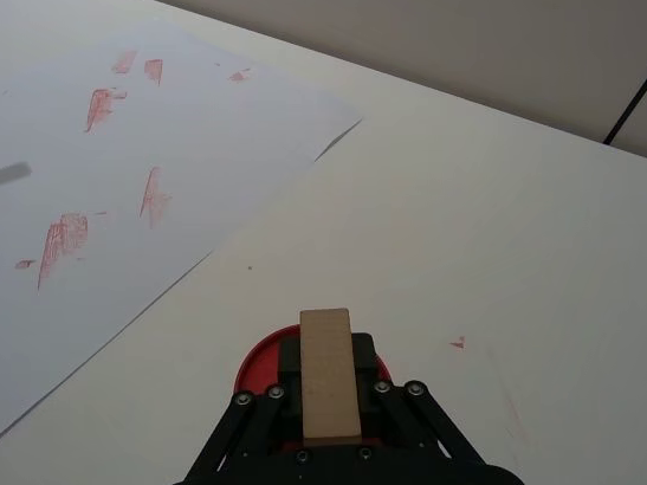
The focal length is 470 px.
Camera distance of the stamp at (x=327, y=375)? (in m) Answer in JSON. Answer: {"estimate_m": 0.146}
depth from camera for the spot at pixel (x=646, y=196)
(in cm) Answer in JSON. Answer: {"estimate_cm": 32.0}
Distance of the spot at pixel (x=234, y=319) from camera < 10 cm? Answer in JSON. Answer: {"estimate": false}
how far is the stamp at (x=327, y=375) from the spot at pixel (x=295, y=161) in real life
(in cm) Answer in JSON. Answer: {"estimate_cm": 17.9}
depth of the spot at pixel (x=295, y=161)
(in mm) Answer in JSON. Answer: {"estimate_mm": 298}
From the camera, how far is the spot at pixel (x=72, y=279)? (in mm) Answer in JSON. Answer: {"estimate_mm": 223}
